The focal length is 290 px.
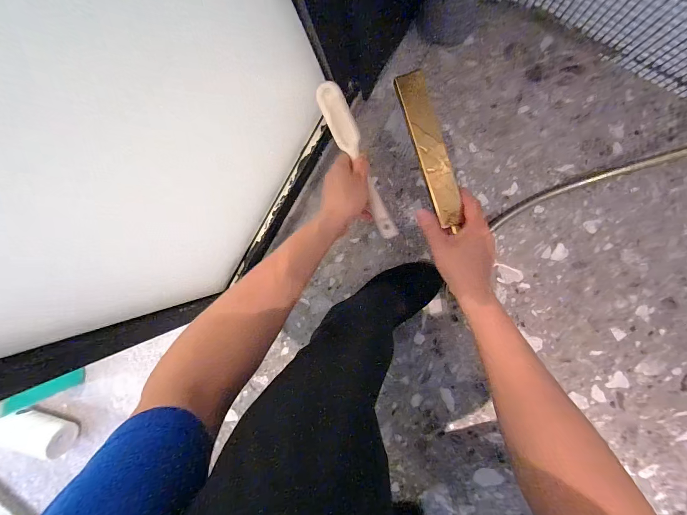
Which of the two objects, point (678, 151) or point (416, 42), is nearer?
point (678, 151)

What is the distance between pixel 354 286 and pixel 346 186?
0.234 m

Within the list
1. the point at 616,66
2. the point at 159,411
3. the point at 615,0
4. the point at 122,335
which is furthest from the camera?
the point at 616,66

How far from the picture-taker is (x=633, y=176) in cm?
46.3

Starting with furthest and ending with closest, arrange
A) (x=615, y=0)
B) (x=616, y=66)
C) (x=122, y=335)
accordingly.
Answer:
1. (x=616, y=66)
2. (x=615, y=0)
3. (x=122, y=335)

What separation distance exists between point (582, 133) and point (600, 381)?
0.415 metres

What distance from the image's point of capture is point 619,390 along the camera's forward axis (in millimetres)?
489

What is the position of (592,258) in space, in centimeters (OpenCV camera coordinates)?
(40.6, 0.2, 48.0)

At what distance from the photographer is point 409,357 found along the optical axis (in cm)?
53.9

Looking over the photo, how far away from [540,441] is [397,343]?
0.308 meters

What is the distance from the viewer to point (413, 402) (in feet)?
1.788

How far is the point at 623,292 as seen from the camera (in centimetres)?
47.3

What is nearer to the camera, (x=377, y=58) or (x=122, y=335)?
(x=122, y=335)

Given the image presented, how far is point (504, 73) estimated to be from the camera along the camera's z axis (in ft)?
1.622

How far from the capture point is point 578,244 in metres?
0.480

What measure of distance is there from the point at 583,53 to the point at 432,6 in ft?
0.833

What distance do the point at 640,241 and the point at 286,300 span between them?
0.564m

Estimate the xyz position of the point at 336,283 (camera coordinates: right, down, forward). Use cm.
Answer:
(-1.4, 4.9, 54.5)

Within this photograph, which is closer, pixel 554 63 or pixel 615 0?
pixel 615 0

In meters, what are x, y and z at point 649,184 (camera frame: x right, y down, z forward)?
(0.479, -0.114, 0.460)

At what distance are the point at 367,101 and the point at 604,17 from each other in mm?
346

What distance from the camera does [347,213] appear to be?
0.346m

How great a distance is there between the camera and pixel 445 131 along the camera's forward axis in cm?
50.6
